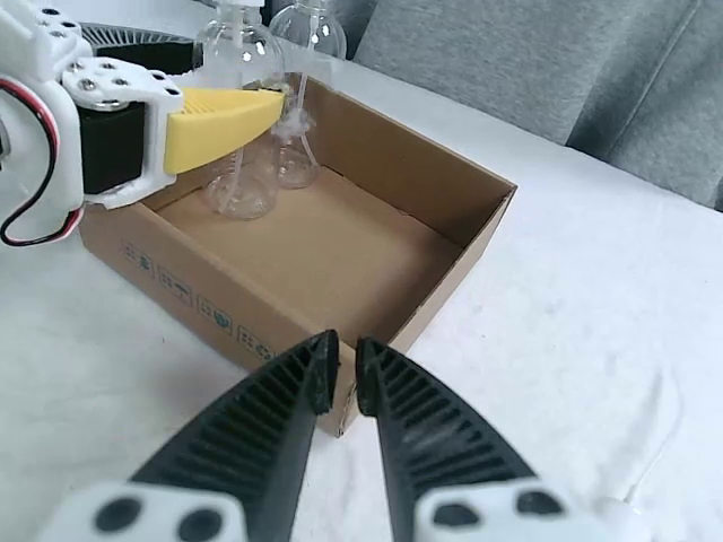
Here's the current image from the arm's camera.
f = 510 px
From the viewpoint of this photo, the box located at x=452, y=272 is 25.8 centimetres away.
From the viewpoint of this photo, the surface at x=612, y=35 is 39.1 centimetres away.
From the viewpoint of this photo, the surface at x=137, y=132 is 17.4 centimetres away.
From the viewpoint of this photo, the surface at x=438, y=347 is 27.8 centimetres away.
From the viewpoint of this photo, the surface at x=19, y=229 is 24.6 centimetres away.
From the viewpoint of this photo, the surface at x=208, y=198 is 30.9 centimetres away.
